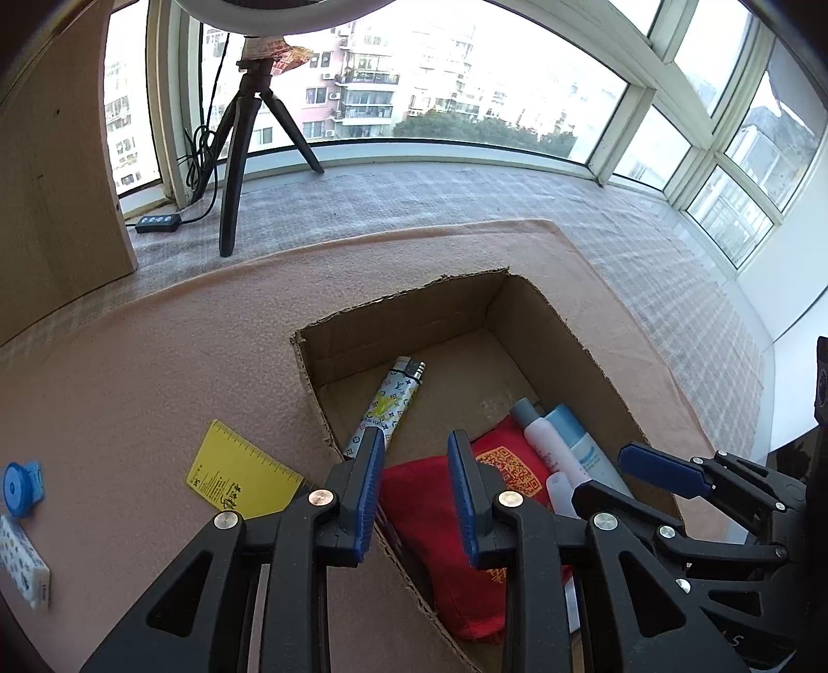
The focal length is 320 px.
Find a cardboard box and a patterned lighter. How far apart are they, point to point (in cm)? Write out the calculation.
Cardboard box: at (490, 339), depth ~ 25.9 cm
Patterned lighter: at (401, 384), depth ~ 20.6 cm
Offset across the image ~ 7.8 cm
Depth offset = 25.9 - 20.6 = 5.3 cm
Straight-line distance = sqrt(offset across the image**2 + depth offset**2) = sqrt(7.8**2 + 5.3**2) = 9.4 cm
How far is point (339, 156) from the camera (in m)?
0.383
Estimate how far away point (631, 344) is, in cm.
31.4
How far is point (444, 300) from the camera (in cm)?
21.3
